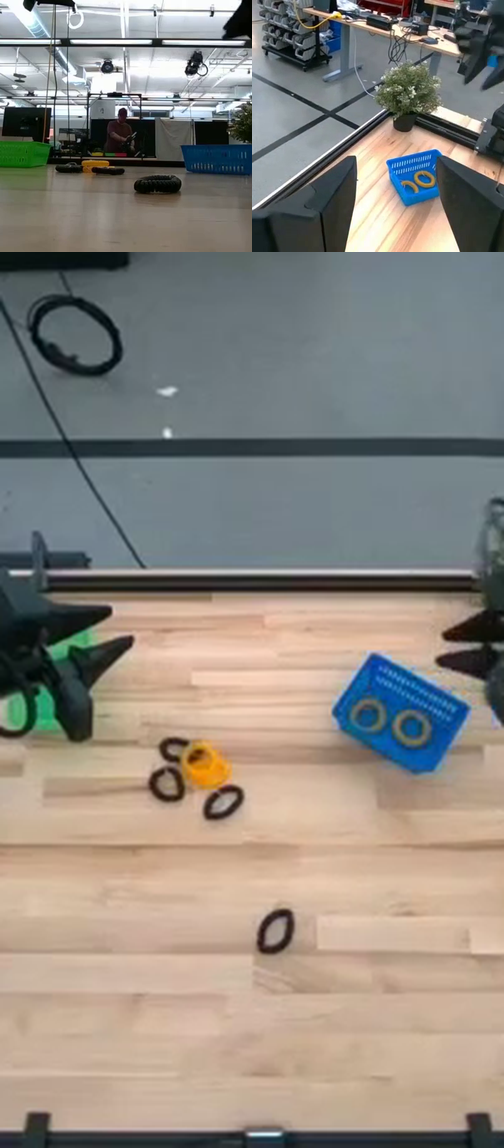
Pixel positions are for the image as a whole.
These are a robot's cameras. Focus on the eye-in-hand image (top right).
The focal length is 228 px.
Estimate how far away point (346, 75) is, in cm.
303.1
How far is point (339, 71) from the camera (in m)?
2.978
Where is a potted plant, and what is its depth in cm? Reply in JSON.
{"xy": [409, 94], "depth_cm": 62.1}
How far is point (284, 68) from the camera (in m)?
2.986
